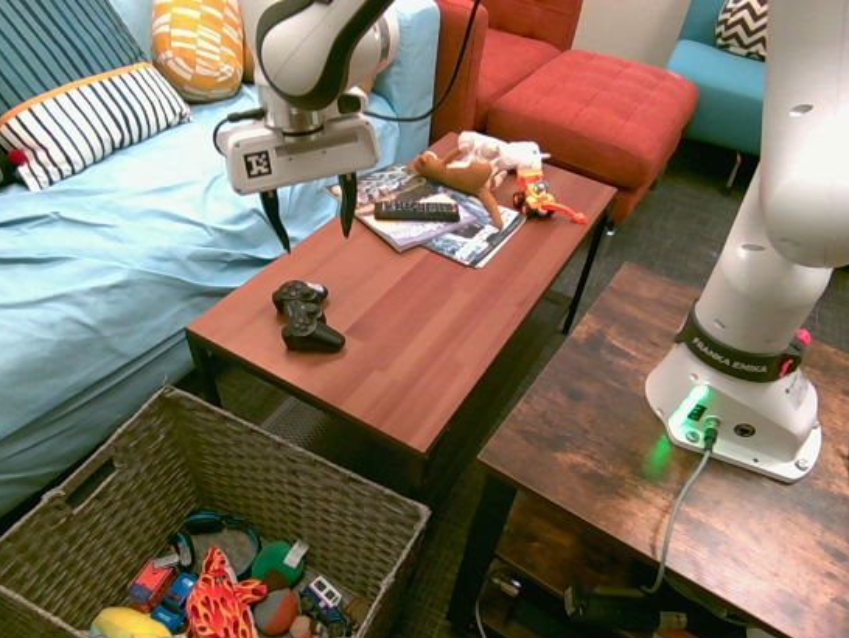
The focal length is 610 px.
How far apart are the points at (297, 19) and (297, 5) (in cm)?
1.1
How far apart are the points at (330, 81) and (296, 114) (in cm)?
14.6
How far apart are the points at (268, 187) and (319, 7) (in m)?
0.27
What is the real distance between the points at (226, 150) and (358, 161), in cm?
16.9
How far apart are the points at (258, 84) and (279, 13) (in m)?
0.16
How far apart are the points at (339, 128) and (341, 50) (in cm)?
20.6
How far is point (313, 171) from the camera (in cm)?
79.6
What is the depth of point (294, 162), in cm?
77.8
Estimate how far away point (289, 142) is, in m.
0.76
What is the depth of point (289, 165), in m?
0.78
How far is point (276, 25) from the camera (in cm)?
57.1
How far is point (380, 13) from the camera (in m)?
0.55
